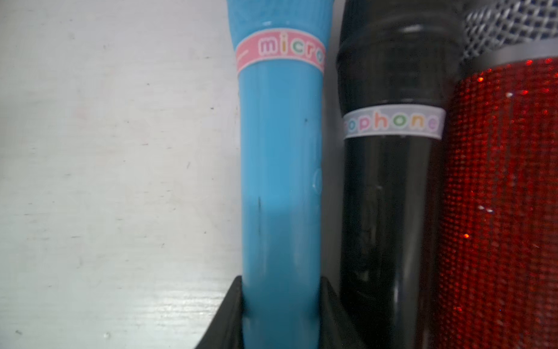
The range from the camera to the blue microphone @ 281,149 is 3.0 inches.
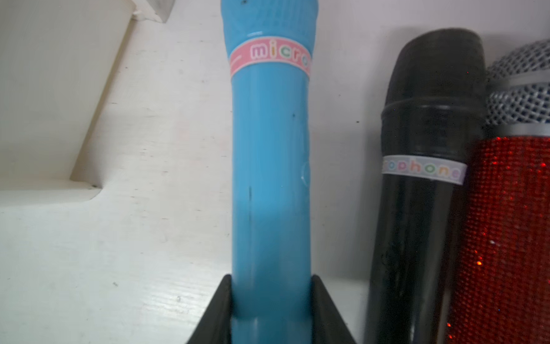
The range from the camera to the black microphone @ 424,143 is 4.1 inches.
